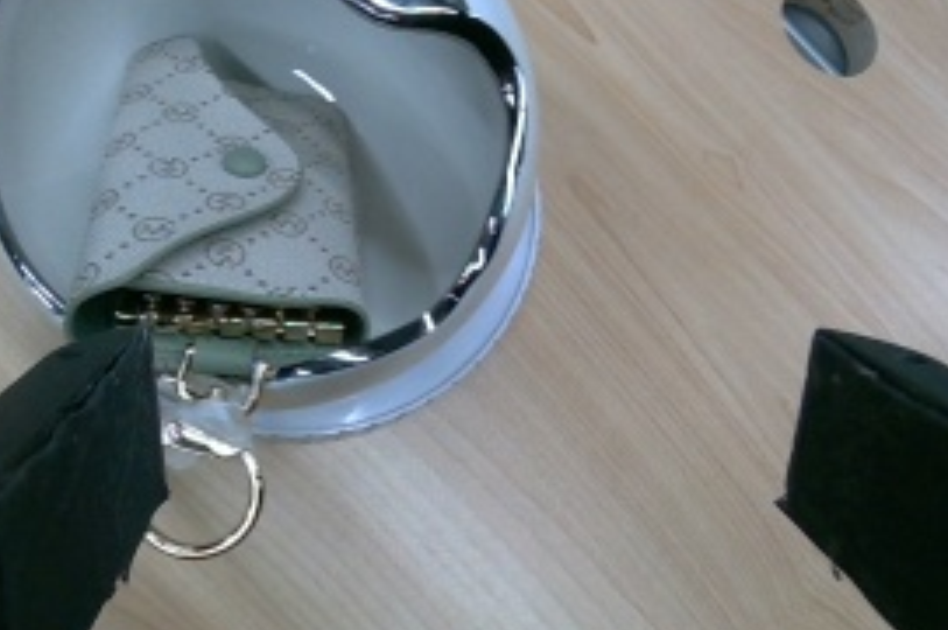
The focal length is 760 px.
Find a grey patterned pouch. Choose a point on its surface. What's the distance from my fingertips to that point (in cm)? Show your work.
Where the fingertips would meet: pixel (468, 358), depth: about 11.2 cm
Grey patterned pouch: pixel (222, 239), depth: about 16.7 cm
Forward = object depth - fingertip depth = 16.7 - 11.2 = 5.5 cm
Right of the fingertips: about -5.0 cm
Down from the fingertips: about -2.3 cm
Distance = sqrt(forward^2 + right^2 + down^2) = sqrt(5.5^2 + (-5.0)^2 + (-2.3)^2) = 7.8 cm
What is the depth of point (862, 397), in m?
0.082
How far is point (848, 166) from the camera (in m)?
0.324
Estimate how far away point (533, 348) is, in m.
0.268
